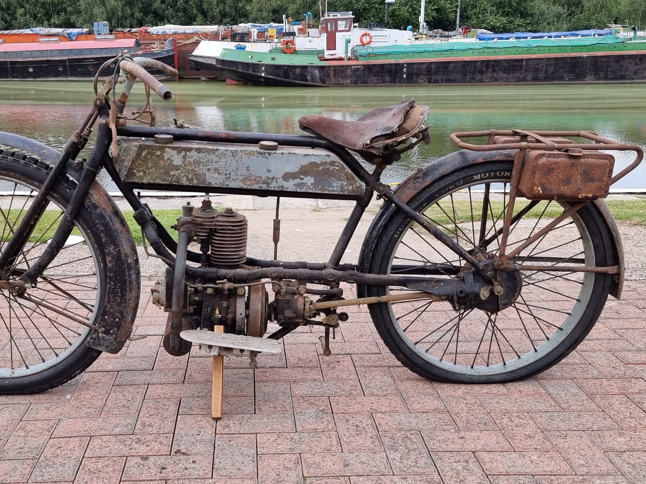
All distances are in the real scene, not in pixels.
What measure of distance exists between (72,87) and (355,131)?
3045 centimetres

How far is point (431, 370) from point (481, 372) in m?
0.23

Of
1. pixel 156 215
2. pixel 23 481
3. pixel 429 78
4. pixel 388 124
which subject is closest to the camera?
pixel 23 481

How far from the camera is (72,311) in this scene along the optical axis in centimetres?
391

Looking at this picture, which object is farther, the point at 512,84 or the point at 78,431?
the point at 512,84

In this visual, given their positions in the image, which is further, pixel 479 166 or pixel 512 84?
pixel 512 84

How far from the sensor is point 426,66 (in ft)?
103

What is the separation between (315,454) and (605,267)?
4.92 ft

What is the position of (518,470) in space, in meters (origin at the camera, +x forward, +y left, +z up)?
(2.46, -0.68, -0.80)

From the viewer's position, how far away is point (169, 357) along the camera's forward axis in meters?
3.31

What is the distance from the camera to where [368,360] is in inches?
132

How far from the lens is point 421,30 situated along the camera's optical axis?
3659cm

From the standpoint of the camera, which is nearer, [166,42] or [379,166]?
[379,166]

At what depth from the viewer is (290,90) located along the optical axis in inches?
1172

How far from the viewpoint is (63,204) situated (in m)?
2.76

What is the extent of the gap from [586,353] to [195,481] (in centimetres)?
214

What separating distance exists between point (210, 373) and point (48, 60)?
34129 mm

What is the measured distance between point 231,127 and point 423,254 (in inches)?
497

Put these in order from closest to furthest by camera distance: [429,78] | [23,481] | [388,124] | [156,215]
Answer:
[23,481] < [388,124] < [156,215] < [429,78]

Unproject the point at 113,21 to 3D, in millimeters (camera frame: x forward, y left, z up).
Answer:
(48051, 15139, 15937)

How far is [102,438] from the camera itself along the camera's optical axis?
2.54 metres

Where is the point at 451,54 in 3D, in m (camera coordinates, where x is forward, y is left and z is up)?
(31.71, -5.81, 8.56)

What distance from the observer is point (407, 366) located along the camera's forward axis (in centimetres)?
309
